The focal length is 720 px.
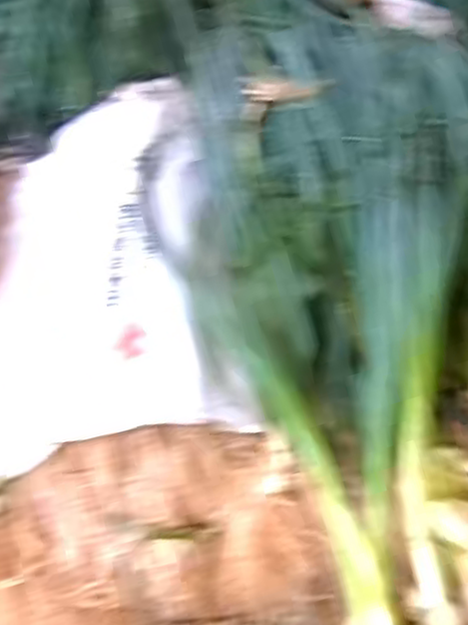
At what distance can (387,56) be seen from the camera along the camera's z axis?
88.7cm

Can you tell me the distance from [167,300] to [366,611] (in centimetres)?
33.9

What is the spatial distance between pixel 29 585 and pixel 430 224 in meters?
0.442

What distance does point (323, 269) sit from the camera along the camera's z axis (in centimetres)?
62.9

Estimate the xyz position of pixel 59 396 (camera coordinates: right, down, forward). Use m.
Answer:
(-0.143, 0.069, 0.606)

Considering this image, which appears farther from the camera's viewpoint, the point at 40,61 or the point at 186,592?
the point at 40,61

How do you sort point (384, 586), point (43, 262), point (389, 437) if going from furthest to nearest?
point (43, 262), point (389, 437), point (384, 586)

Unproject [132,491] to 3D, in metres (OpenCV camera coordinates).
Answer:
(-0.080, 0.140, 0.583)

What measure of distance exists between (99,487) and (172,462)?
0.197 feet

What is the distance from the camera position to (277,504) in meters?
0.524

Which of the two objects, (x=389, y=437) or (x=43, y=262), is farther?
(x=43, y=262)

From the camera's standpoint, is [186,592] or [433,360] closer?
[433,360]

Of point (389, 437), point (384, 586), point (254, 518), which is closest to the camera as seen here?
point (384, 586)

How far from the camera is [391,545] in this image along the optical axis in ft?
1.334

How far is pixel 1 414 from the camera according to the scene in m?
0.598

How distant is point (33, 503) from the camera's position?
0.626 metres

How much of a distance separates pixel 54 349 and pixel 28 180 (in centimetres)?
34.4

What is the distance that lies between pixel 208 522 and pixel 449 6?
969 mm

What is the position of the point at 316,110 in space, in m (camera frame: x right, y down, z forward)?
(0.091, -0.222, 0.780)

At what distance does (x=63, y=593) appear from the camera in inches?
23.69

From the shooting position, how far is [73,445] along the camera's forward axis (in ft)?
1.938

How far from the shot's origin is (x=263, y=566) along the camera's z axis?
53.6 cm

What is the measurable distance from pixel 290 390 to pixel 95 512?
207 mm
